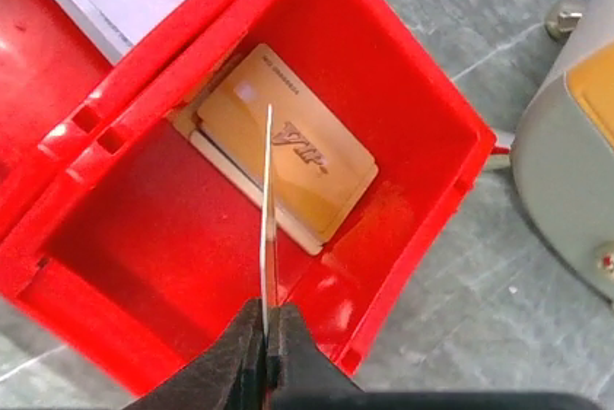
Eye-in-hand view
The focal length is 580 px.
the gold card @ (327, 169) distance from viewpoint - 0.29 metres
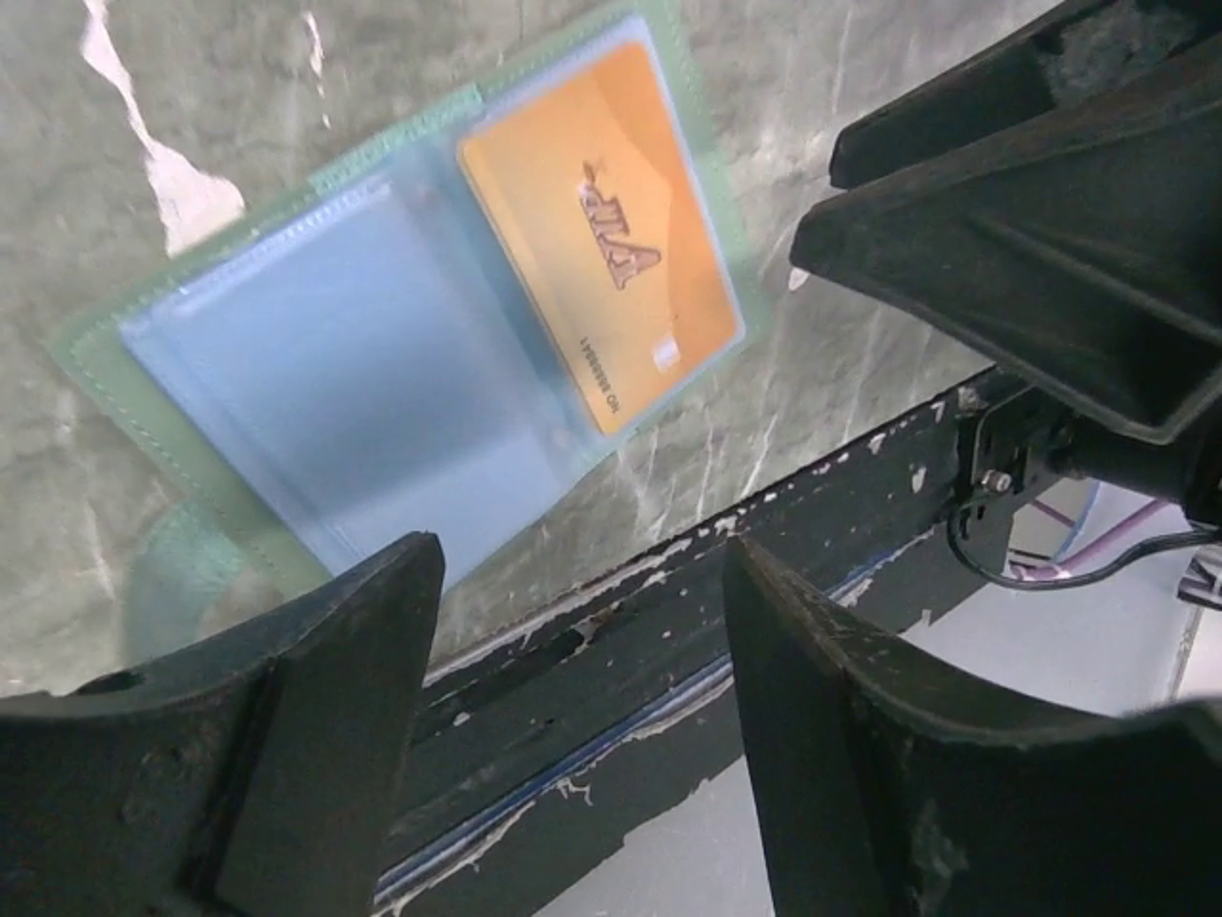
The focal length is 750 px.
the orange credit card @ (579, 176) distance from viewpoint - 0.18 metres
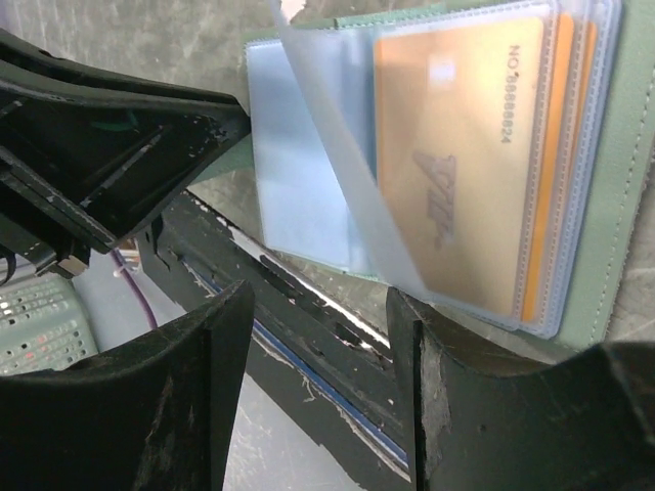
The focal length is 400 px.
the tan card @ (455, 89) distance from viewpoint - 0.12 metres
